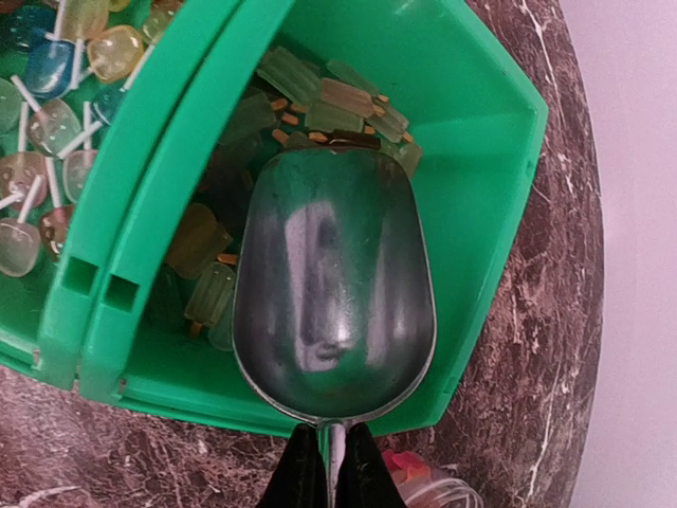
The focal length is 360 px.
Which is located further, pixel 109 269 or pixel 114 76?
pixel 114 76

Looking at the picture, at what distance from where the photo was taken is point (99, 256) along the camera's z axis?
0.208 feet

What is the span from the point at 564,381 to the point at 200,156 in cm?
41.0

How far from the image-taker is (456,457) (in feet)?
0.81

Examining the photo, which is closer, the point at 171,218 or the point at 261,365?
the point at 171,218

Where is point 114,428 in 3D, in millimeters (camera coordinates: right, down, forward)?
(-104, 84, 141)

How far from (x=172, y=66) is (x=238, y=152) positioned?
0.08 meters

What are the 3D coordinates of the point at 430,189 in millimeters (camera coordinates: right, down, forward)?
(48, -30, 164)

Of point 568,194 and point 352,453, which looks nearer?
point 352,453

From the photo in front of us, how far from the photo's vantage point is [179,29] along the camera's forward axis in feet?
0.21

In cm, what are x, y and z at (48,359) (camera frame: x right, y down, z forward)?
(-6.9, 2.6, 6.8)

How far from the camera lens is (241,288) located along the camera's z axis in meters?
0.10

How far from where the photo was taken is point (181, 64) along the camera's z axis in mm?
65

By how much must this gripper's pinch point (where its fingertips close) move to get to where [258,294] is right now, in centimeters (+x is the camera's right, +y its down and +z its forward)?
(-2.0, -4.1, 0.8)

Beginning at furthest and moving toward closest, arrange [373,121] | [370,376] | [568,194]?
1. [568,194]
2. [373,121]
3. [370,376]

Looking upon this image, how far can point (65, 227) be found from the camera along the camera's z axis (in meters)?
0.11

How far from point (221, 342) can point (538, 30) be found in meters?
0.39

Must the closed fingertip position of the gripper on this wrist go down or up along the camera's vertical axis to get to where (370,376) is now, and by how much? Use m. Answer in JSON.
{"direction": "up", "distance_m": 0.020}

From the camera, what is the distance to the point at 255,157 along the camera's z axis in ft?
0.48

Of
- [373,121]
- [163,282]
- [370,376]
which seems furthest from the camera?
[373,121]

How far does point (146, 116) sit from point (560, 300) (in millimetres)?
357

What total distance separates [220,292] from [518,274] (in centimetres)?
22.6

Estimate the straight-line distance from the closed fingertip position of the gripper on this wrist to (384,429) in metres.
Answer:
0.05

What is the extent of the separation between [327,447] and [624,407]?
20.75 inches

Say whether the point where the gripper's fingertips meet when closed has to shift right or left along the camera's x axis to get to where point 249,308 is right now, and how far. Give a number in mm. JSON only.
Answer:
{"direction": "left", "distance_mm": 23}

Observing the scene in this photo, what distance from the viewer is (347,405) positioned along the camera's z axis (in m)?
0.09

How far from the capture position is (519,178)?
0.12m
